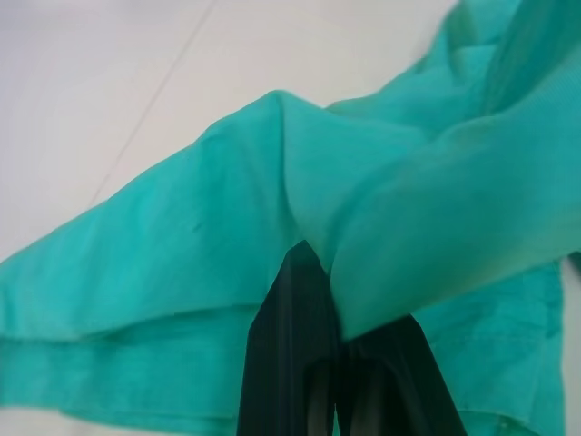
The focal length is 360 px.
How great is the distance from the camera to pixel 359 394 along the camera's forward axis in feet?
0.207

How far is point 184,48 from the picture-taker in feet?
0.920

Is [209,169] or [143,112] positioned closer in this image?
[209,169]

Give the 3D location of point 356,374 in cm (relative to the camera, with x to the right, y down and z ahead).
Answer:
(1.1, 2.7, 6.2)

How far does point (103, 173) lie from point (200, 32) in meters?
0.150

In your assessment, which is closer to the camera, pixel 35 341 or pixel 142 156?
pixel 35 341

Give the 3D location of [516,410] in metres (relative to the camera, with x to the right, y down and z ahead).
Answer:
(0.067, 0.057, 0.106)

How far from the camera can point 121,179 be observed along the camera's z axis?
21.0cm

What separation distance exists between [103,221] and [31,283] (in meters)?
0.042

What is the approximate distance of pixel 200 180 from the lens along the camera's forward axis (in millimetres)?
144

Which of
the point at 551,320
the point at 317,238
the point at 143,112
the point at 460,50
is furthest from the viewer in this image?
the point at 143,112

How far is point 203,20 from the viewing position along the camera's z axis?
0.299 metres

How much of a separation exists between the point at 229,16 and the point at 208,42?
35 mm

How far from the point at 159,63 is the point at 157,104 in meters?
0.052

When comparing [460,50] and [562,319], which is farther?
[460,50]

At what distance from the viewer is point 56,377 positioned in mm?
144

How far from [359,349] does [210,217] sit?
89mm

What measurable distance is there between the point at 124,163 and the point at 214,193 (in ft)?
0.363

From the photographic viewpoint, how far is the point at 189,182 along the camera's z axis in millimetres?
147

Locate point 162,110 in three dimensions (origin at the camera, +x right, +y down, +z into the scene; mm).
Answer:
(-87, -73, 241)

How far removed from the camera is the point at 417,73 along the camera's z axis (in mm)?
178

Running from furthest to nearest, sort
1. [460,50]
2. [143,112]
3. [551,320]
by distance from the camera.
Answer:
[143,112]
[460,50]
[551,320]

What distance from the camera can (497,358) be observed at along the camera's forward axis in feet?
0.364
